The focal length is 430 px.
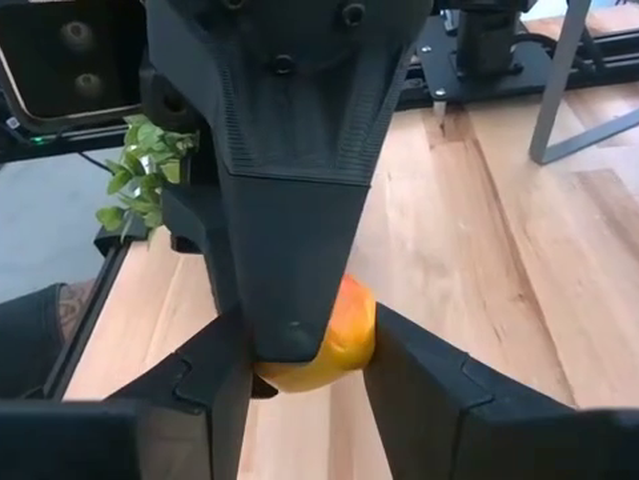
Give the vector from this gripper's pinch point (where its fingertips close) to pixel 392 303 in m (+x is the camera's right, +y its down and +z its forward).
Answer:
(0.052, 0.026, 0.209)

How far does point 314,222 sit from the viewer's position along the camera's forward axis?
0.08 m

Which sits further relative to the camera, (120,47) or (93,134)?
(93,134)

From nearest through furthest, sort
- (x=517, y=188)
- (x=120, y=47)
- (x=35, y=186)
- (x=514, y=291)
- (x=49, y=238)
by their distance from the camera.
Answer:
(x=120, y=47) → (x=514, y=291) → (x=517, y=188) → (x=49, y=238) → (x=35, y=186)

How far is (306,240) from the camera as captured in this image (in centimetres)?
8.2

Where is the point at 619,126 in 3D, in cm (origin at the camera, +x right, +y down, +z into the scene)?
(26.8, -10.2, 41.7)

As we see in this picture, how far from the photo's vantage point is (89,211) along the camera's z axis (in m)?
1.77

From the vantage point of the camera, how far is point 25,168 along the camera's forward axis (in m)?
2.11

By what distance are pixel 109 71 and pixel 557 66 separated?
0.32 meters

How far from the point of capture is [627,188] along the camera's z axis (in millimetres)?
365

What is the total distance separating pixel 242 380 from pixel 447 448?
0.04m

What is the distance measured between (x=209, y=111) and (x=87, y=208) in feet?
6.47

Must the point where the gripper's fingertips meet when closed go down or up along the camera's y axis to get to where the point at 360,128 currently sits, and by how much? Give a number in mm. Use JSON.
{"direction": "up", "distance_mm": 42}

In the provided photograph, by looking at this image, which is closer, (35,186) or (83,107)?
(83,107)

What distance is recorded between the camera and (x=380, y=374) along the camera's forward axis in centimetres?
9.2

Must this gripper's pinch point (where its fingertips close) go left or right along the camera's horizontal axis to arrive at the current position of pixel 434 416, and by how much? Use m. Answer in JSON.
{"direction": "right", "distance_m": 0.019}

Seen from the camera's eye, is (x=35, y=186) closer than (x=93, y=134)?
No

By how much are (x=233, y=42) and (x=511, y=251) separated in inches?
11.90

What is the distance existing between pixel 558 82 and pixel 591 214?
0.10 m

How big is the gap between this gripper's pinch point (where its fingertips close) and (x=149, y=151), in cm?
19.0

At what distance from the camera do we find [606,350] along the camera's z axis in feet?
0.91

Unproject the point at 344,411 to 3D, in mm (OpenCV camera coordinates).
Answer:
(14, 105, 268)

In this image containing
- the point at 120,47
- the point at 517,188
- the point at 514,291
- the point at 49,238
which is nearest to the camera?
the point at 120,47

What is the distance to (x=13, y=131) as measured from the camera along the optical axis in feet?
1.72

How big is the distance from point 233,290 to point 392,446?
0.06 metres

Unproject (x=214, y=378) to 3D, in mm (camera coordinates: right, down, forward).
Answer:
(-16, 21, 65)

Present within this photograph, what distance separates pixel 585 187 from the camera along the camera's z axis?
37.3 cm
